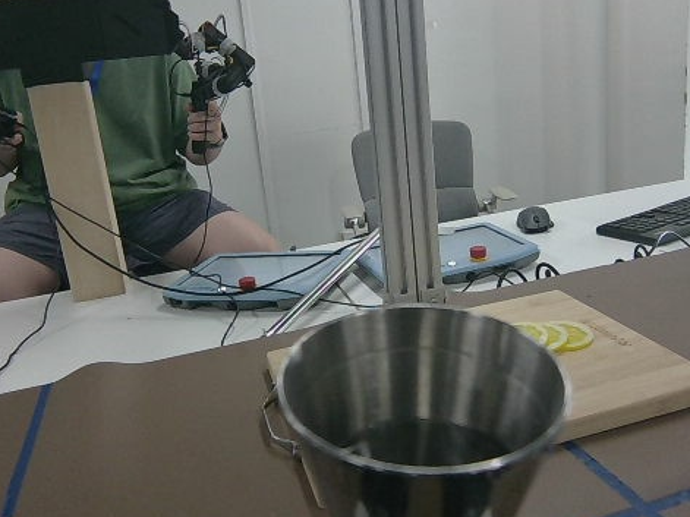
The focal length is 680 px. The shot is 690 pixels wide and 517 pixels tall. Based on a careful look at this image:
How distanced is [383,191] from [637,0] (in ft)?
6.835

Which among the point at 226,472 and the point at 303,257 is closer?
the point at 226,472

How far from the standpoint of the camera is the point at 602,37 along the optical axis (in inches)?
99.41

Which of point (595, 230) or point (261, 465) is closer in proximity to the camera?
point (261, 465)

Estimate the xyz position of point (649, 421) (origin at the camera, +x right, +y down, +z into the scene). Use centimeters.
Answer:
(23.2, 12.4, 51.8)

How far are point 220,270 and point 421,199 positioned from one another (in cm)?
61.7

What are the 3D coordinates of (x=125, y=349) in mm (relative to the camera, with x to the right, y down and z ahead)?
(-331, 136, 1042)

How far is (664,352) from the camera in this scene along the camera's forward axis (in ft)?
1.920

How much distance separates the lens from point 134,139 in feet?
5.409

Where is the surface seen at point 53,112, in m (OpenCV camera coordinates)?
(-0.507, -0.255, 1.189)

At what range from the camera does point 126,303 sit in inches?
48.76

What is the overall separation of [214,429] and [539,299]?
367mm

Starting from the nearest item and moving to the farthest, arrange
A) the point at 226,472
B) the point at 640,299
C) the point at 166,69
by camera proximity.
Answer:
1. the point at 226,472
2. the point at 640,299
3. the point at 166,69

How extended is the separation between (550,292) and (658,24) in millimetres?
1956

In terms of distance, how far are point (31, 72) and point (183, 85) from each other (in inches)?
20.84

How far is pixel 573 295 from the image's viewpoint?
772mm

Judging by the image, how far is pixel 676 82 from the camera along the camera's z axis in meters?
2.281

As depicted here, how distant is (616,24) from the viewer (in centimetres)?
246.7

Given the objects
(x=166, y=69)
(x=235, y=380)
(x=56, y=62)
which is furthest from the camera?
(x=166, y=69)

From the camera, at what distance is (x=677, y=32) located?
2.232m

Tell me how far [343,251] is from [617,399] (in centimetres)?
79.8

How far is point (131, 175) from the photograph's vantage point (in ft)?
5.328

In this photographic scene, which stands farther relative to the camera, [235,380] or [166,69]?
[166,69]
